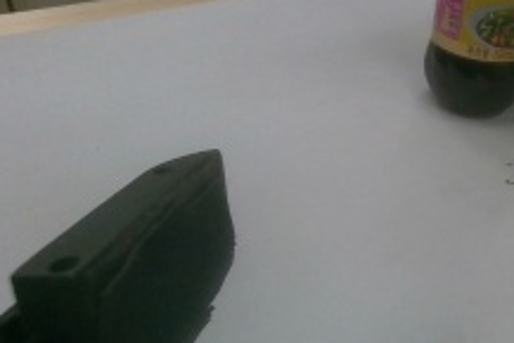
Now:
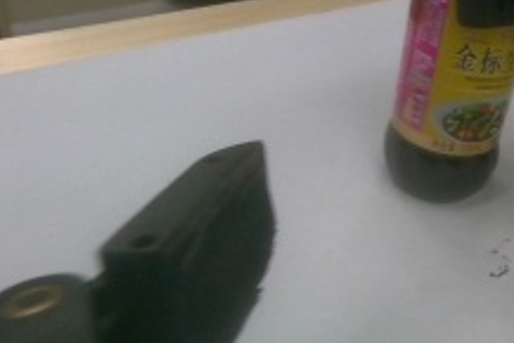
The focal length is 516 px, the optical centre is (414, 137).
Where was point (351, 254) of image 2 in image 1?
[388, 160]
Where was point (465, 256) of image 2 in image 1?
[495, 162]
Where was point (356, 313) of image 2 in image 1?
[397, 204]
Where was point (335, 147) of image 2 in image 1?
[364, 80]
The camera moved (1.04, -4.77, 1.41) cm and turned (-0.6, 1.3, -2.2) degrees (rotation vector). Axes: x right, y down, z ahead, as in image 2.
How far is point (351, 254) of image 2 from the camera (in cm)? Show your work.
Match in image 1: (388, 160)
Lens distortion: small
Without the rotation = (388, 160) rotated by (0.6, -1.3, 2.2) degrees = (376, 153)
Shift in y = 153 - 254 = -101 px
Pixels from centre = 153 - 137 = 16 px
Depth = (focal length * move down - pixels from centre * move ahead) / shift = (516 * (-4.77) - 16 * 1.41) / (-101) = (-2461.32 - 22.56) / (-101) = -2483.88 / (-101) = 24.6 cm
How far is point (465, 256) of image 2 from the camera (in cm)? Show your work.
Match in image 1: (495, 162)
Lens distortion: small
Without the rotation = (495, 162) rotated by (0.6, -1.3, 2.2) degrees = (482, 159)
Shift in y = 159 - 256 = -97 px
Pixels from centre = 159 - 137 = 22 px
Depth = (focal length * move down - pixels from centre * move ahead) / shift = (516 * (-4.77) - 22 * 1.41) / (-97) = (-2461.32 - 31.02) / (-97) = -2492.34 / (-97) = 25.7 cm
